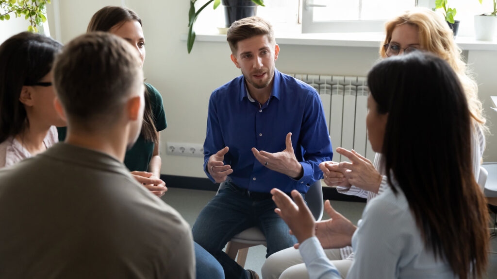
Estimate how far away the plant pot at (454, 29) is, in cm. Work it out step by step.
Edges: (455, 20), (455, 36)
Physical span ≈ 11.2 cm
Apparent span = 36 - 20 = 16 px
Focal length ≈ 460 px
Depth = focal length · physical span / apparent span = 460 · 11.2 / 16 = 322.0 cm
